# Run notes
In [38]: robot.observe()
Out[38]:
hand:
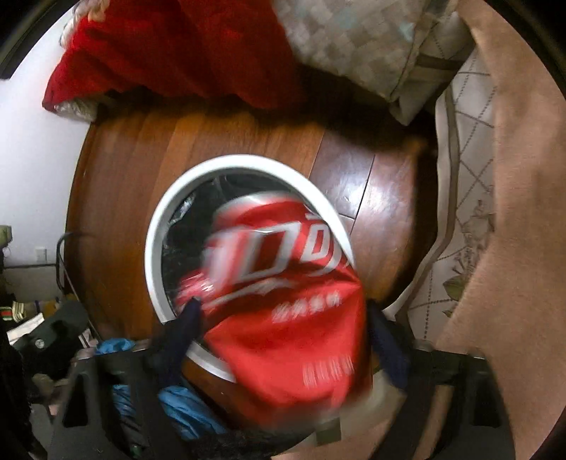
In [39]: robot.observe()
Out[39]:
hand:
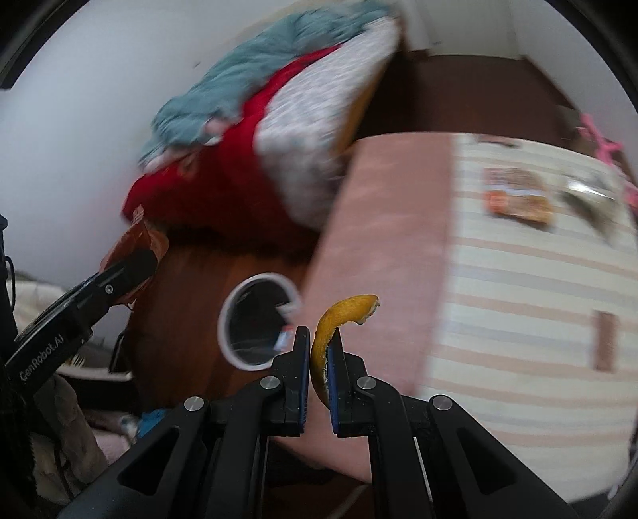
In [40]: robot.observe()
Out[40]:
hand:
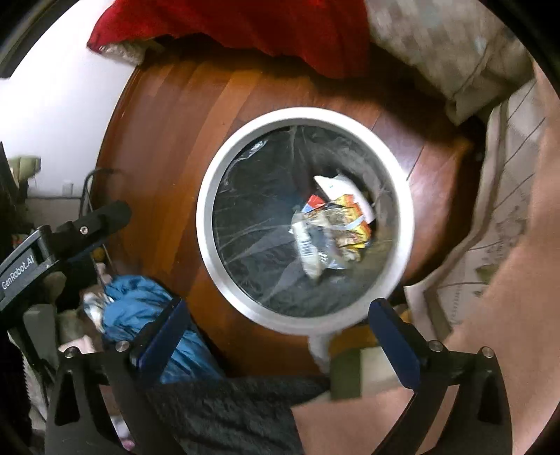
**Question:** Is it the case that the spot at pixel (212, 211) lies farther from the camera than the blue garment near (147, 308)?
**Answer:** no

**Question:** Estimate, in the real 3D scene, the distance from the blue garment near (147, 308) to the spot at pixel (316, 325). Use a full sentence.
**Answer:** The blue garment near (147, 308) and the spot at pixel (316, 325) are 55.1 cm apart.

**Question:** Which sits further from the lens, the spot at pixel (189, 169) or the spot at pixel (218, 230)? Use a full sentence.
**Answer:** Between the spot at pixel (189, 169) and the spot at pixel (218, 230), the one that lies farther from the camera is the spot at pixel (189, 169).

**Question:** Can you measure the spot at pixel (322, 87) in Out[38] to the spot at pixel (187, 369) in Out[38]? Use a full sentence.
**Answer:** The distance separating the spot at pixel (322, 87) in Out[38] and the spot at pixel (187, 369) in Out[38] is roughly 91.9 cm.

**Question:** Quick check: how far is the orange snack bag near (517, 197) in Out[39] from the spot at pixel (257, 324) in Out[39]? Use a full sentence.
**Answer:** distance from the orange snack bag near (517, 197) in Out[39] to the spot at pixel (257, 324) in Out[39] is roughly 72.1 cm

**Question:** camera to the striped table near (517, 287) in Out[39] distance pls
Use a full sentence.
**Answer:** Measured from the camera, the striped table near (517, 287) in Out[39] is 22.4 cm away.

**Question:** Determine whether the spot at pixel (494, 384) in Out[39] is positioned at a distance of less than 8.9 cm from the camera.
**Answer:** no

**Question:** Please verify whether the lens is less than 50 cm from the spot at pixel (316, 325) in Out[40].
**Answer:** yes

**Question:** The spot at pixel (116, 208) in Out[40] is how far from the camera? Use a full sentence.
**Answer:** The distance from the camera to the spot at pixel (116, 208) in Out[40] is 10.9 cm.

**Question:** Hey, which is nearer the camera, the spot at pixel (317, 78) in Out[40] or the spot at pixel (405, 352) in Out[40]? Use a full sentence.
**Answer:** Out of the spot at pixel (317, 78) in Out[40] and the spot at pixel (405, 352) in Out[40], closest to the camera is the spot at pixel (405, 352) in Out[40].

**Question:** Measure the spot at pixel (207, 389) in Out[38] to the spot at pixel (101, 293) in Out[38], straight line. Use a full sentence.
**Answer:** The spot at pixel (101, 293) in Out[38] lies at a distance from the spot at pixel (207, 389) in Out[38] of about 70.6 cm.

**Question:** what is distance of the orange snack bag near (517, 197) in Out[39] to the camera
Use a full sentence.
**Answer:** From where the picture was taken, the orange snack bag near (517, 197) in Out[39] is about 24.5 cm away.

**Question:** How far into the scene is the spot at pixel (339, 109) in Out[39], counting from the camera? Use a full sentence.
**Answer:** From the lens, the spot at pixel (339, 109) in Out[39] is about 51.9 cm away.

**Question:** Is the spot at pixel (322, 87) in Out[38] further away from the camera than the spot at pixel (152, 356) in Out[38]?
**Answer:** yes

